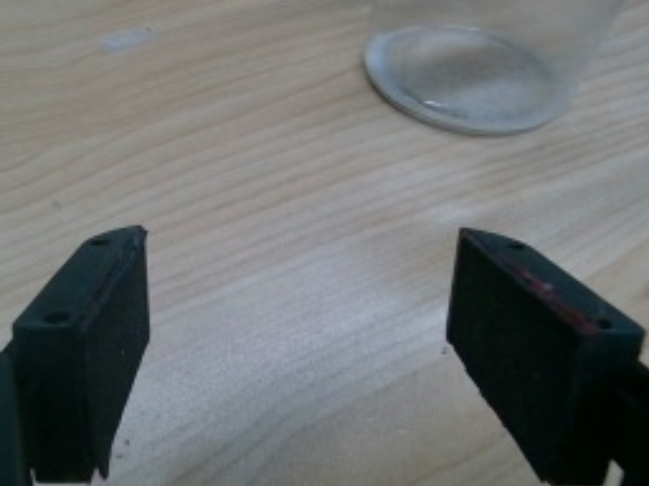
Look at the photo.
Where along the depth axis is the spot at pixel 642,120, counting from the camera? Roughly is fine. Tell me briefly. Its depth is about 22 cm.
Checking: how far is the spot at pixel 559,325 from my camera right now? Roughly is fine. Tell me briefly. About 8 cm.
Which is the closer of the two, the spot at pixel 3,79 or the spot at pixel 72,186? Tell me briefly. The closer one is the spot at pixel 72,186.
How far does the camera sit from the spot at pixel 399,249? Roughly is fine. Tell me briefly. Maybe 17 cm.
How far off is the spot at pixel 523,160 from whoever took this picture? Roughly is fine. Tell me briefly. Maybe 20 cm.
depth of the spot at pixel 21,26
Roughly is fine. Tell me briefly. Its depth is about 22 cm.
